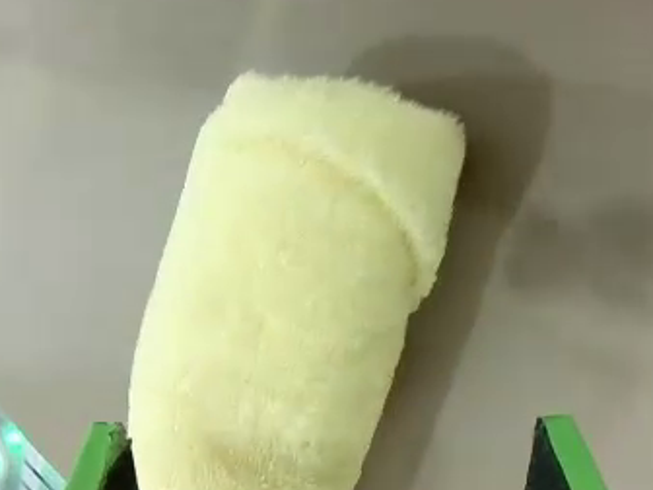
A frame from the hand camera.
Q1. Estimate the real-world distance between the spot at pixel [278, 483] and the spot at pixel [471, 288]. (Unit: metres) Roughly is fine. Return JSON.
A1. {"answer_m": 0.09}

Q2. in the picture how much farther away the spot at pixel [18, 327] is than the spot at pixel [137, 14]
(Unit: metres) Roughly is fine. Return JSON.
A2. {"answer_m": 0.07}

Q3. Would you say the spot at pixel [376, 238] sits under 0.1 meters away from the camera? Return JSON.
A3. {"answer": false}

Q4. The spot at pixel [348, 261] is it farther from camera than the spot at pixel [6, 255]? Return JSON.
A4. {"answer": false}

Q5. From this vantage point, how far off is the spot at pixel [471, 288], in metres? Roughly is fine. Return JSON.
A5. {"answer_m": 0.22}

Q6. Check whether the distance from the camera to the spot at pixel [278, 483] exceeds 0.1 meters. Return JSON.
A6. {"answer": true}

